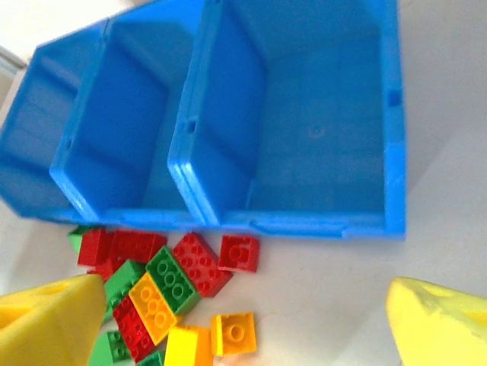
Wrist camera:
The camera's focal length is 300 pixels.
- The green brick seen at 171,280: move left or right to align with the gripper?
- Right.
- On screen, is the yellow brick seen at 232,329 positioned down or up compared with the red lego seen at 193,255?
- Down.
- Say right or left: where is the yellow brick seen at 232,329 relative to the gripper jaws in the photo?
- Left.
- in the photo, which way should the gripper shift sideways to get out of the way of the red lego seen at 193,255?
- Right.
